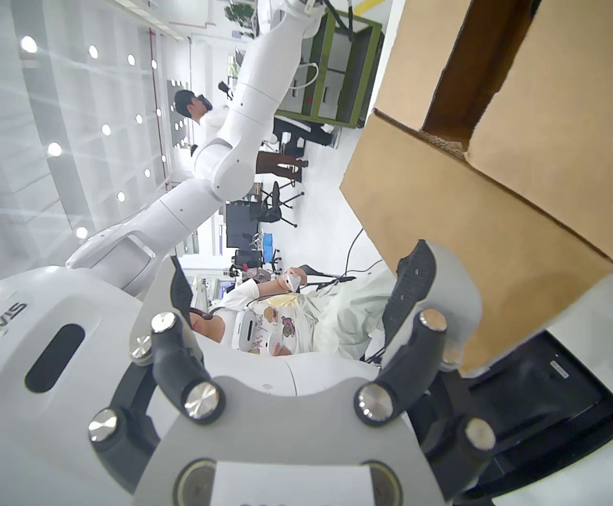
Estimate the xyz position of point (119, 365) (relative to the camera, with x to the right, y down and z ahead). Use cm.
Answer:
(-18.1, 12.2, 22.2)

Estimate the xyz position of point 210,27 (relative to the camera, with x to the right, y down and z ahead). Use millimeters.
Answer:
(-1999, -5027, 4898)

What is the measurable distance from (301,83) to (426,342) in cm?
204.3

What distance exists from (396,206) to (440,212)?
5.8 centimetres

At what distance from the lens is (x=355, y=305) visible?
2.415ft

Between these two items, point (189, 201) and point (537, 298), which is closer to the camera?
point (537, 298)

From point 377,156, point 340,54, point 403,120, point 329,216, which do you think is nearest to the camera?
point 403,120

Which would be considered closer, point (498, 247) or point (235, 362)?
point (498, 247)

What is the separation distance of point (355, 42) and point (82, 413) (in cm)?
210.6

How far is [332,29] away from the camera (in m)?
1.297

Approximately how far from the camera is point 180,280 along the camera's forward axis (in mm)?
105

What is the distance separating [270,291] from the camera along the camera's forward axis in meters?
1.119

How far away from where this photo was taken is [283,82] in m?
0.403

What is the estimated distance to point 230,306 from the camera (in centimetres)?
105.5

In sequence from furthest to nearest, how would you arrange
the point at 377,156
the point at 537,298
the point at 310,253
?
the point at 310,253
the point at 377,156
the point at 537,298

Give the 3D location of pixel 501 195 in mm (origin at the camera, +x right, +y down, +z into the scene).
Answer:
(146, -36, 153)

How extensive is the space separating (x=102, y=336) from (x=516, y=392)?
816 millimetres

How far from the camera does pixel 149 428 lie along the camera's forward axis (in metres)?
0.064

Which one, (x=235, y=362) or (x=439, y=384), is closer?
(x=439, y=384)

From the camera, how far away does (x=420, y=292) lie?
0.082 m

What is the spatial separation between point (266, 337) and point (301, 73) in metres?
1.805

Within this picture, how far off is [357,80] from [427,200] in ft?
5.686

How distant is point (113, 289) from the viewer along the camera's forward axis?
28.5cm
